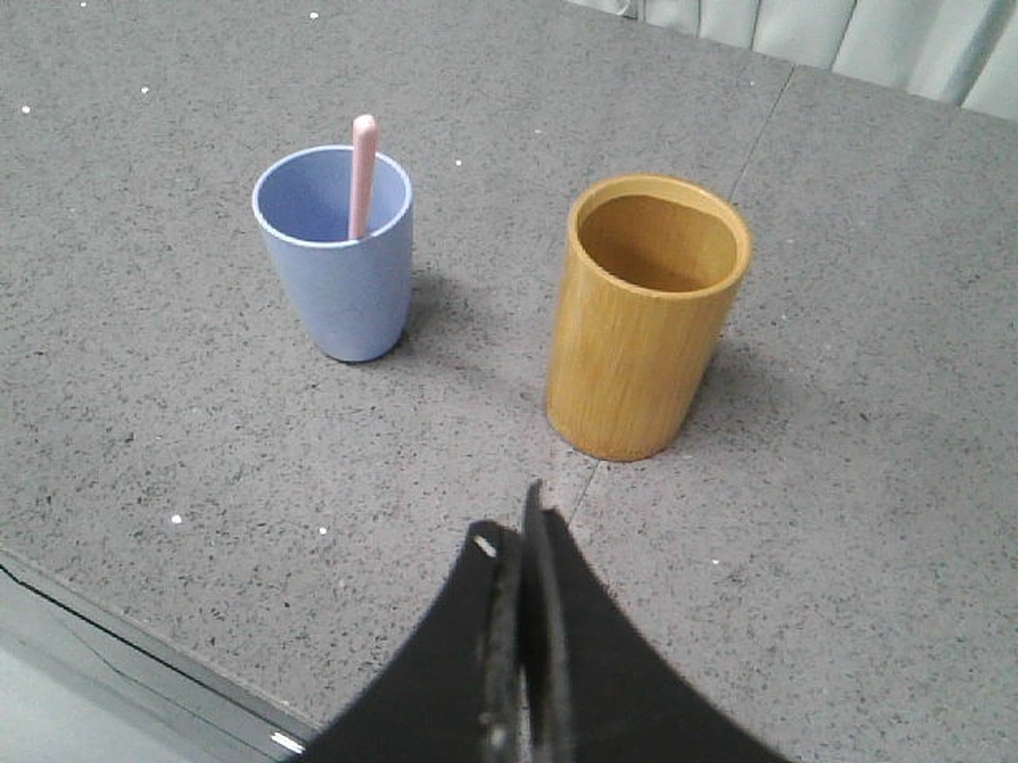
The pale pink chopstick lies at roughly 274 mm from the camera.
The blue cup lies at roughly 394 mm from the camera.
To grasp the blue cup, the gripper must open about 70 mm.
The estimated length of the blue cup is 116 mm.
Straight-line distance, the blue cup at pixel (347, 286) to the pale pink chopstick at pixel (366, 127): 132 mm.
